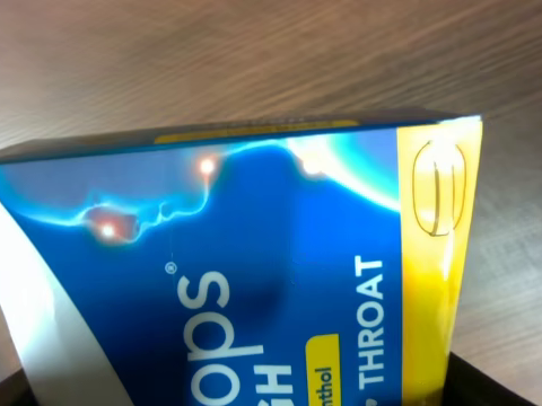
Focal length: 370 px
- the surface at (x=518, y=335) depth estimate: 6.6 inches.
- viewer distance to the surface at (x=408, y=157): 2.1 inches.
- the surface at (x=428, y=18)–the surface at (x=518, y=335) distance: 5.6 inches.
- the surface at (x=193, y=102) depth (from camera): 5.9 inches.
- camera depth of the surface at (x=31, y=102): 6.0 inches.
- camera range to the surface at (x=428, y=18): 5.5 inches.
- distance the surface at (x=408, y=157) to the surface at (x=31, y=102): 6.4 inches.
